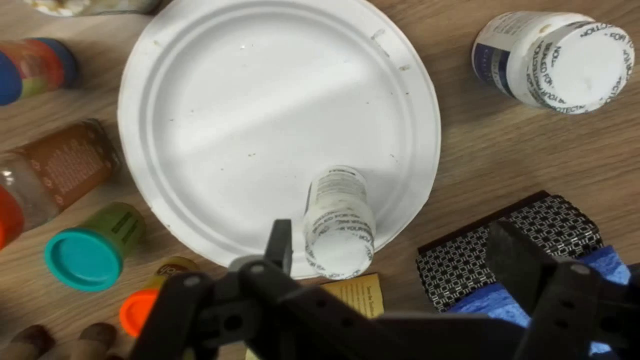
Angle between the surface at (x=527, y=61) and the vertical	6 degrees
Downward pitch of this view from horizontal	64 degrees
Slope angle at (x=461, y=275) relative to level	85 degrees
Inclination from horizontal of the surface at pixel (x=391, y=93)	30 degrees
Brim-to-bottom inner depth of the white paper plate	1.9cm
